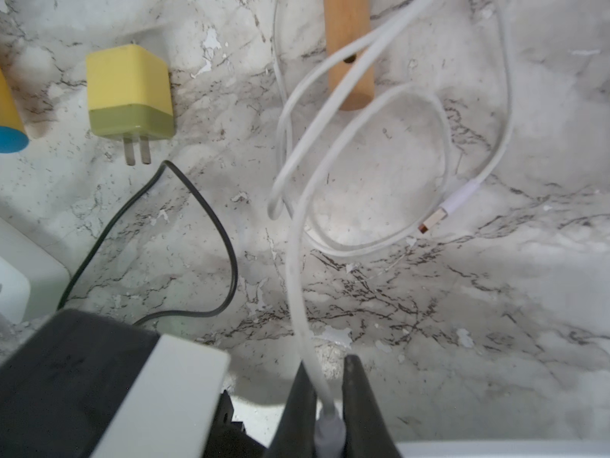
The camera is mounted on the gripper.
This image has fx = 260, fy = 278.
point [468, 208] depth from viewpoint:
0.134 metres
the loose yellow charger at [129, 95] camera distance:
0.154 metres
nearest pick (point [338, 270], point [449, 219]):
point [449, 219]
camera-nearest of point [139, 273] and point [384, 397]:
point [384, 397]
depth of point [203, 139]:
0.175 metres
